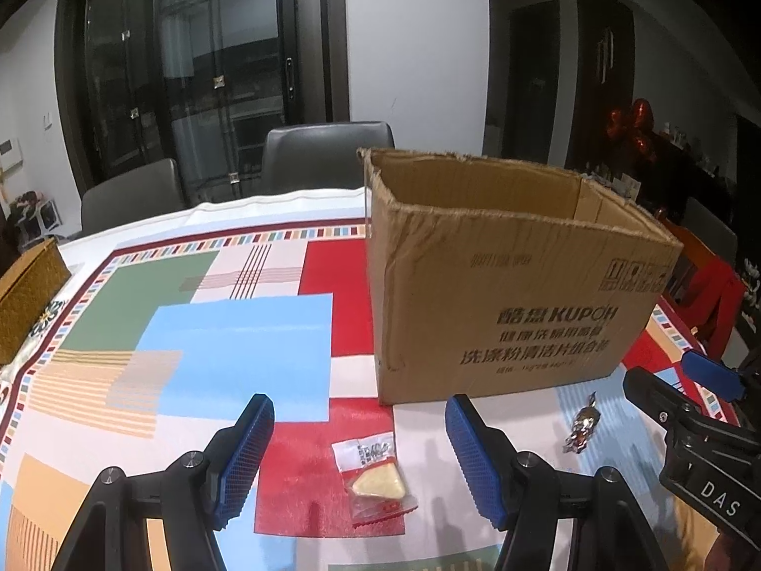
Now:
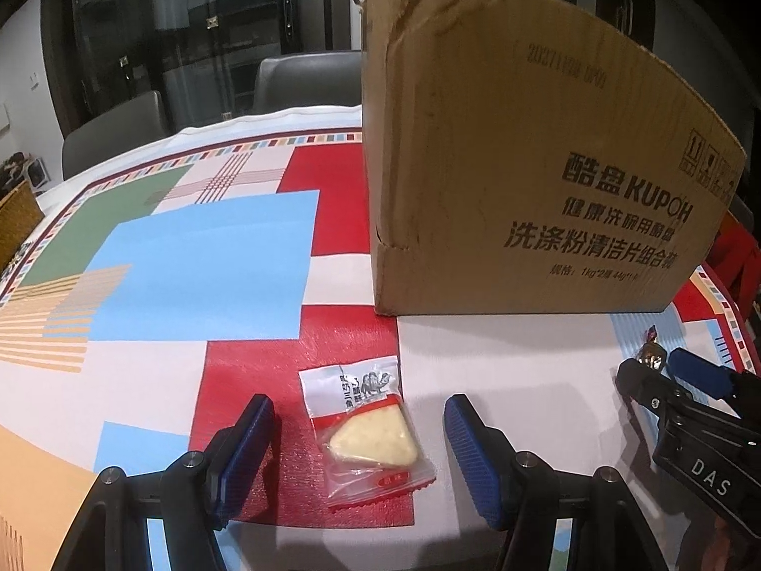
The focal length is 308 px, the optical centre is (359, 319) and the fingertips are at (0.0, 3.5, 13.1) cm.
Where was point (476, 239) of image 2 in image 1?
[441, 362]
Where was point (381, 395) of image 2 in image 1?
[383, 457]
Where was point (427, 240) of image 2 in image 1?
[410, 365]
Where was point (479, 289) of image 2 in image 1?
[446, 387]
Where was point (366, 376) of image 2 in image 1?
[373, 446]
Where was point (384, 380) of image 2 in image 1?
[384, 447]
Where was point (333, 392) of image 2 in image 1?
[353, 456]
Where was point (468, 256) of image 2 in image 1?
[437, 371]
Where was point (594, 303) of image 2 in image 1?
[538, 383]
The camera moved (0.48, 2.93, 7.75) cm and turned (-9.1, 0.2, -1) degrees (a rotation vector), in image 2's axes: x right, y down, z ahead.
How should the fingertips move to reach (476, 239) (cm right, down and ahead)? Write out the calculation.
Same point in image 1: (441, 362)
Lens distortion: too large to triangulate
Estimated depth ≈ 11.1 cm
Right of the camera ≈ 4.5 cm
Down from the camera ≈ -3.1 cm
Offset = (right, down, depth) − fingertips = (4.5, -3.1, 11.1) − (0.0, 3.5, 13.1) = (4.5, -6.6, -2.0) cm
Would closing now pinch that exact spot? no
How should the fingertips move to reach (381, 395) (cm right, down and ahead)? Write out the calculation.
Same point in image 1: (383, 457)
Lens distortion: small
With the camera's turn undone = (383, 457) rotated by (9.1, -0.2, 1) degrees = (379, 402)
Disparity in y = 402 − 395 = 7 px, too small to triangulate
Estimated depth ≈ 12.3 cm
Right of the camera = (x − centre x) × depth ÷ focal length = (381 − 359) × 12.3 ÷ 308 = 0.9 cm
Down from the camera = (y − centre y) × depth ÷ focal length = (395 − 319) × 12.3 ÷ 308 = 3.0 cm
Offset = (right, down, depth) − fingertips = (0.9, 3.0, 12.3) − (0.0, 3.5, 13.1) = (0.9, -0.5, -0.8) cm
Would closing now pinch that exact spot? yes
